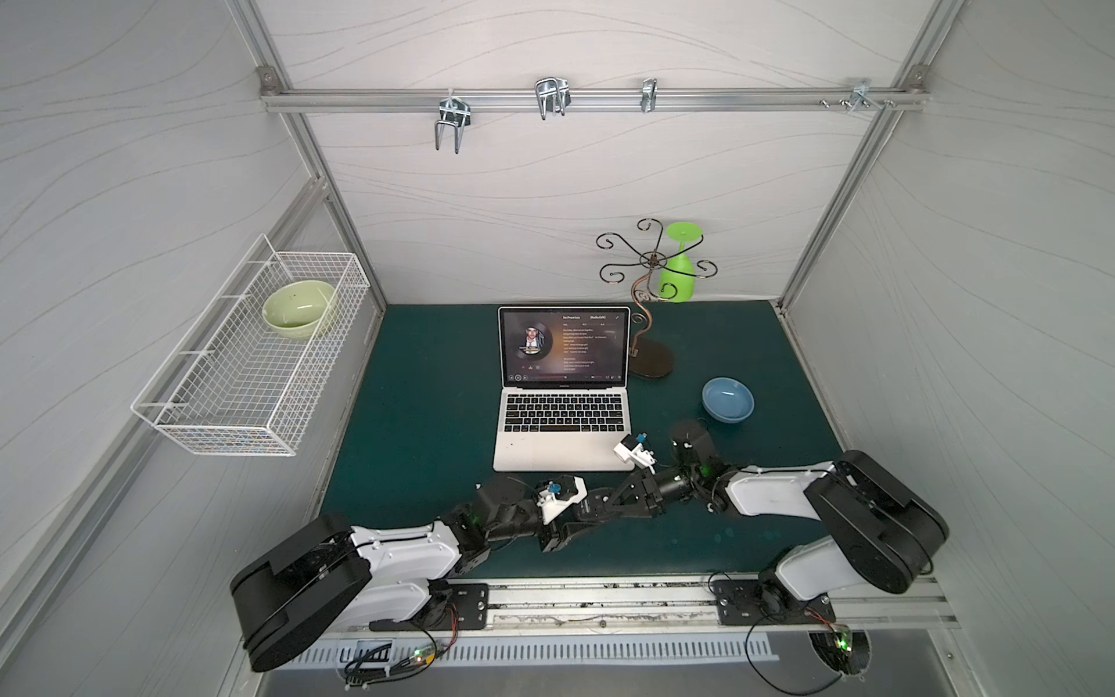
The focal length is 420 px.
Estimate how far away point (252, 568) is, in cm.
44.6
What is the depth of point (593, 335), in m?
1.002
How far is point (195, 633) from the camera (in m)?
0.631
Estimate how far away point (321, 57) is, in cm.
79.3
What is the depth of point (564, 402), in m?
1.020
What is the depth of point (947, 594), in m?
0.766
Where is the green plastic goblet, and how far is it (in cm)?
(677, 280), 96.9 cm
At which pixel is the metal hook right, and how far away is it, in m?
(862, 85), 0.780 m
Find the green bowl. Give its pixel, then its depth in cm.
(293, 309), 74.6 cm
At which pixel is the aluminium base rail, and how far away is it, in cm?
(574, 606), 76.4 cm
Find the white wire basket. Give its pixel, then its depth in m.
(250, 373), 0.696 m
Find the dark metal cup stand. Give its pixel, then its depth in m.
(650, 359), 1.073 m
